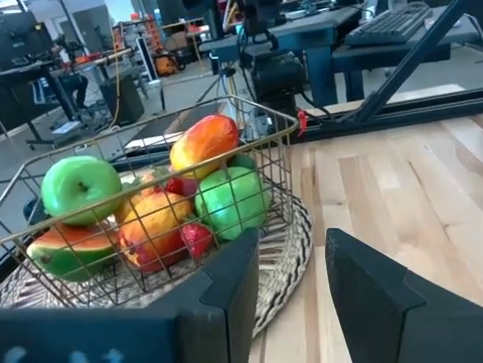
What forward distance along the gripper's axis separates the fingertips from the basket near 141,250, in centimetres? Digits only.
18.8
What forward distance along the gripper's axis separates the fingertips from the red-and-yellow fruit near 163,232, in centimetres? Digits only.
19.3
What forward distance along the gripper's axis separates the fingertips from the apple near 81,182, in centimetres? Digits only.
23.3
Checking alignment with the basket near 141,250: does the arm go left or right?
left
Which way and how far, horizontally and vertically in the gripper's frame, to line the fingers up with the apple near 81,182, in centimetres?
20.8 left and 6.1 down
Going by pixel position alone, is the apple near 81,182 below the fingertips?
no
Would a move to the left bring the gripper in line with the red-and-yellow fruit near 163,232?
yes
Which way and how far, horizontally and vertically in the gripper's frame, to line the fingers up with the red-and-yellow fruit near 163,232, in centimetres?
11.1 left and 10.0 down
